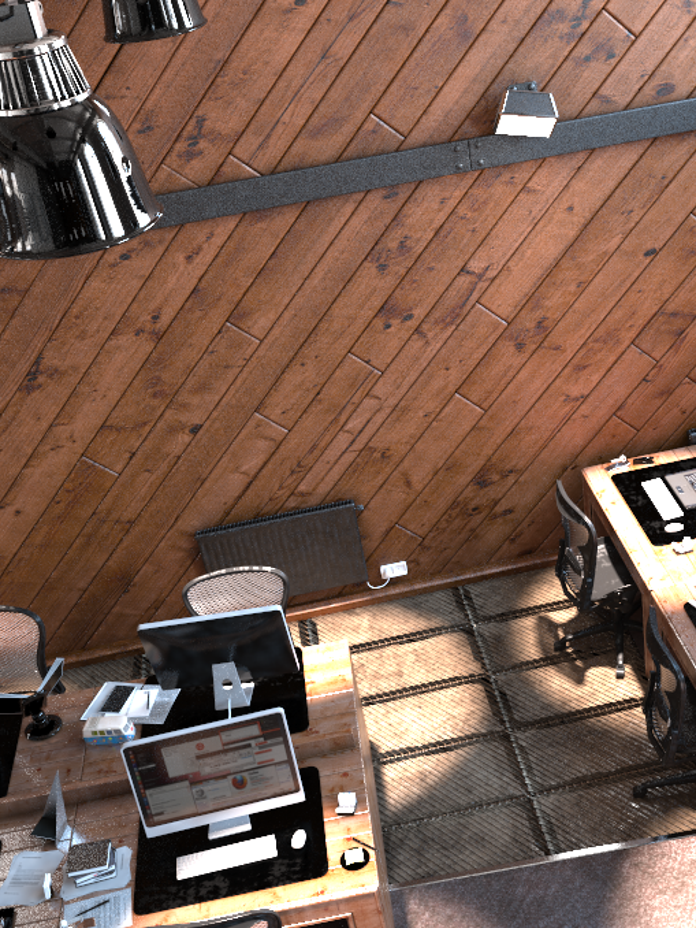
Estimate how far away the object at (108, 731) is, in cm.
611.6
